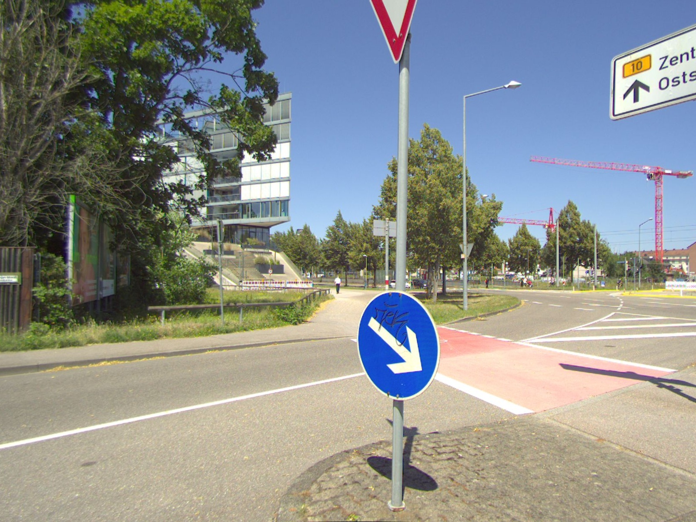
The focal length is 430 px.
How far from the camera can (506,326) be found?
13086 mm

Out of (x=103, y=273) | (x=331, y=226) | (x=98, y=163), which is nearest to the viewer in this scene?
(x=98, y=163)

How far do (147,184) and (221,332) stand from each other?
318 inches

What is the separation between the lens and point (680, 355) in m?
7.71

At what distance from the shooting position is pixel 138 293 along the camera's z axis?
75.2ft

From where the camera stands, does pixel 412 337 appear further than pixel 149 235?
No

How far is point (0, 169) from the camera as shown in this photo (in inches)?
445

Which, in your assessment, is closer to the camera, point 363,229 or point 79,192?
point 79,192

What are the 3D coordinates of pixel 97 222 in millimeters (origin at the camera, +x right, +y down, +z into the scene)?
(-8224, -1218, 14353)

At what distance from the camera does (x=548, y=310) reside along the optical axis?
59.3ft

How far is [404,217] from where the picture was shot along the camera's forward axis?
26.5 metres

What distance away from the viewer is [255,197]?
68775mm

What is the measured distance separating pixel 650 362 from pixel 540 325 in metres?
6.00

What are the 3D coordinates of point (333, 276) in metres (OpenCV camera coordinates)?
(-1.47, 1.49, 44.08)

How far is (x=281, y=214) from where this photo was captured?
66.5m

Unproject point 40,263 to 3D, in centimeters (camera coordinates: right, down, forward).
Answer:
(-717, 7, 1023)

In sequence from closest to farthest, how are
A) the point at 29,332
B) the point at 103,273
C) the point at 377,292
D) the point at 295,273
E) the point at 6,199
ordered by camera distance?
1. the point at 377,292
2. the point at 29,332
3. the point at 6,199
4. the point at 103,273
5. the point at 295,273

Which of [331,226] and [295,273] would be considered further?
[331,226]

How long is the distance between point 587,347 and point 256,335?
24.5ft

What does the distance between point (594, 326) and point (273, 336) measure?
31.2ft

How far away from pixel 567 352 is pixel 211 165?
1239 cm

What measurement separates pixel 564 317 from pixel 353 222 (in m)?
62.2

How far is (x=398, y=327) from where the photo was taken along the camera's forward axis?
42.6 feet
